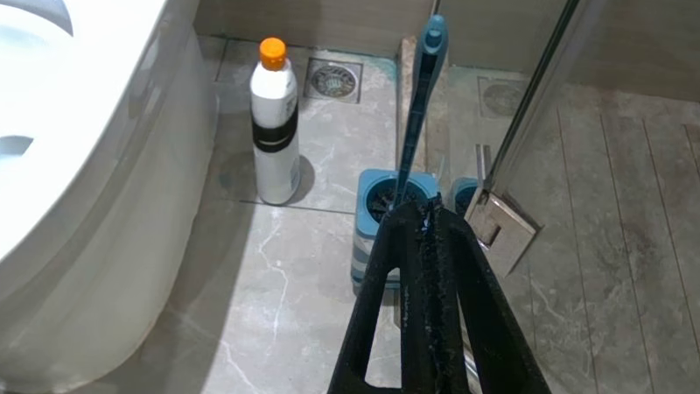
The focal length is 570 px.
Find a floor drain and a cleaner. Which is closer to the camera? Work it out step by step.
Floor drain: at (334, 80), depth: about 100.9 cm
Cleaner: at (276, 122), depth: about 72.6 cm
Compare the depths: 72.6 < 100.9
Closer: cleaner
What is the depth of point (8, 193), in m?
0.390
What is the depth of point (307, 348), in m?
0.771
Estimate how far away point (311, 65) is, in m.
1.015
